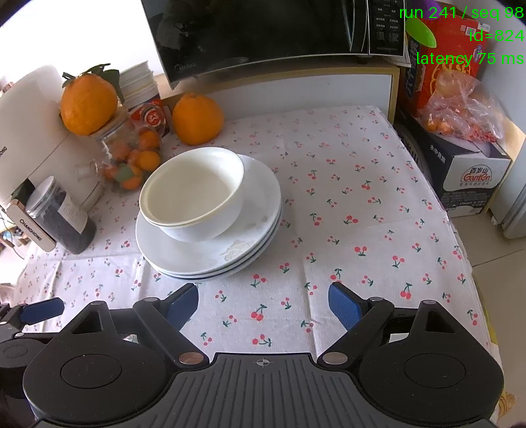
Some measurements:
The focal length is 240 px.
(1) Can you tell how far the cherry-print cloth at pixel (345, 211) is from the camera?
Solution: 0.278 meters
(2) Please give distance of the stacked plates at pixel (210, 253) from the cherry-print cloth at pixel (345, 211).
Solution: 0.161 meters
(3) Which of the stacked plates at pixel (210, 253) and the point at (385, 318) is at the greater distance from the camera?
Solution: the stacked plates at pixel (210, 253)
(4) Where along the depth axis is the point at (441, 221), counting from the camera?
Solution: 0.238 meters
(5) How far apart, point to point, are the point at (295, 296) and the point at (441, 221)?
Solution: 0.196 meters
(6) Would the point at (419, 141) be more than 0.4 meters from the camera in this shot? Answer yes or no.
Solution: yes
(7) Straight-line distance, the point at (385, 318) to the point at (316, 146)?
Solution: 0.330 meters
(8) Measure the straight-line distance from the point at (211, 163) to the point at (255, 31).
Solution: 0.249 meters
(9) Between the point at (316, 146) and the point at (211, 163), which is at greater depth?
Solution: the point at (316, 146)
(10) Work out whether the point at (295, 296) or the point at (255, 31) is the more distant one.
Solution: the point at (255, 31)
